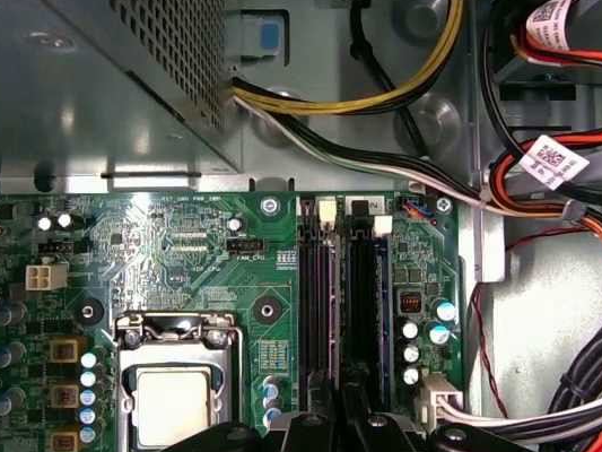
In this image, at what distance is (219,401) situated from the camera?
181 mm

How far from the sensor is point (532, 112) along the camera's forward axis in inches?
7.53

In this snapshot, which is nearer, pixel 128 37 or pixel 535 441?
pixel 128 37

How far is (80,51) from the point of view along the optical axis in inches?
2.53

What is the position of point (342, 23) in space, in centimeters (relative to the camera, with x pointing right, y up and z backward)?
(1.9, 9.2, -19.9)

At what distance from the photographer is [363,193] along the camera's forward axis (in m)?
0.19

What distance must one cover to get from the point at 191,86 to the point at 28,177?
12.6cm

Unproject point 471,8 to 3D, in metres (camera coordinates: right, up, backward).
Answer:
(0.076, 0.097, -0.193)

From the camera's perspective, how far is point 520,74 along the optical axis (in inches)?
7.02

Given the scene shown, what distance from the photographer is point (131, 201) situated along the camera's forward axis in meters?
0.19

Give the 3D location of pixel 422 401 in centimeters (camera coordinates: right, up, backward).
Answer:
(4.6, -6.6, -16.8)

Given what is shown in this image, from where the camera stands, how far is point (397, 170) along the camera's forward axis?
0.604 feet

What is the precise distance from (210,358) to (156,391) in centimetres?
2.5

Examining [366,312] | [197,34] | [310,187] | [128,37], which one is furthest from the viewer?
[310,187]

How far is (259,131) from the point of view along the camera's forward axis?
19.7 cm

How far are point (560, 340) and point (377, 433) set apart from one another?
0.14m

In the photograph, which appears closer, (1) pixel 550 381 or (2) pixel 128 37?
(2) pixel 128 37

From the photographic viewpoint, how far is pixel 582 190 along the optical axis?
0.403 feet

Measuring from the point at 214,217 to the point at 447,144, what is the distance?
107 millimetres

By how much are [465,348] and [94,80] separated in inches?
6.83

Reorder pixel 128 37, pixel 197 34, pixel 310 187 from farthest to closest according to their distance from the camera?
pixel 310 187
pixel 197 34
pixel 128 37

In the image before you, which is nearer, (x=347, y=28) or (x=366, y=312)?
(x=366, y=312)

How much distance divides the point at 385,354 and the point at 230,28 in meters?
0.14
